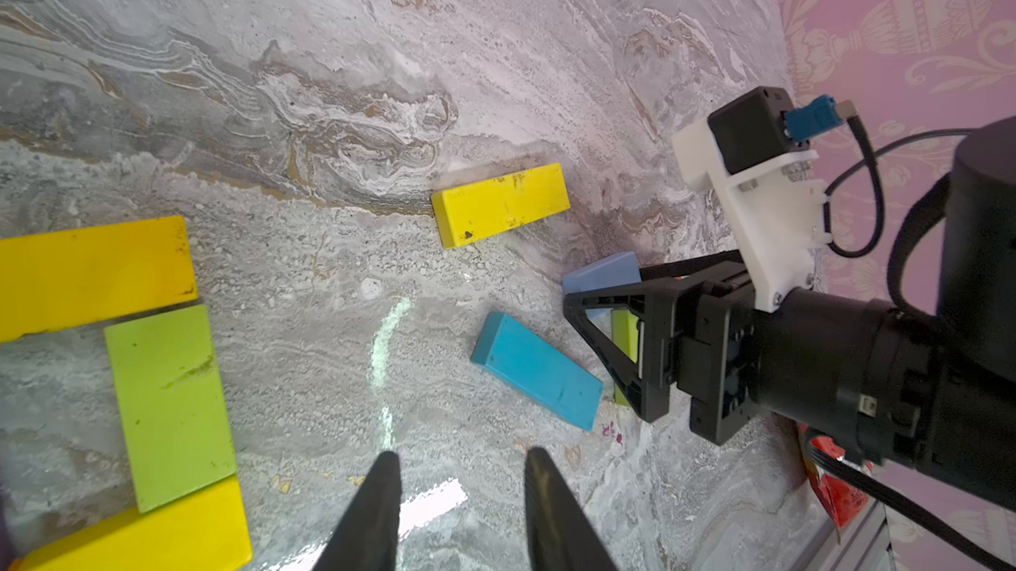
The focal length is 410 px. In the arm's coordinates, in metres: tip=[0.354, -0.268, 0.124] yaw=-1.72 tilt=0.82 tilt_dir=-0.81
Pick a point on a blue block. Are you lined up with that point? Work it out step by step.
Blue block: pixel (515, 354)
Going straight down, the gripper lands at: (330, 385)
Offset right in the picture ≈ 0.095 m
Offset up in the picture ≈ 0.007 m
Picture right, in the arm's axes = (cos(yaw), sin(yaw)) = (cos(-1.72), sin(-1.72)) = (-0.149, -0.989)
Picture up, in the arm's axes = (-sin(yaw), cos(yaw)) = (0.989, -0.149)
Move = offset right * picture right + offset up * picture up = 0.095 * (-0.149, -0.989) + 0.007 * (0.989, -0.149) = (-0.007, -0.095) m
Target = tip + move = (0.354, -0.268) + (-0.007, -0.095) = (0.347, -0.363) m
Distance to move = sqrt((-0.007)^2 + (-0.095)^2) = 0.095 m
Lined up (within 0.02 m)? 0.095 >= 0.02, so no
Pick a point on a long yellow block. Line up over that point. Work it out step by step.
Long yellow block: pixel (487, 208)
Going straight down, the gripper lands at: (330, 385)
Offset right in the picture ≈ 0.077 m
Offset up in the picture ≈ 0.081 m
Picture right, in the arm's axes = (cos(yaw), sin(yaw)) = (cos(-1.72), sin(-1.72)) = (-0.149, -0.989)
Picture up, in the arm's axes = (-sin(yaw), cos(yaw)) = (0.989, -0.149)
Move = offset right * picture right + offset up * picture up = 0.077 * (-0.149, -0.989) + 0.081 * (0.989, -0.149) = (0.069, -0.088) m
Target = tip + move = (0.354, -0.268) + (0.069, -0.088) = (0.423, -0.356) m
Distance to move = sqrt(0.069^2 + (-0.088)^2) = 0.112 m
Already lined up (within 0.02 m)? 0.112 >= 0.02, so no
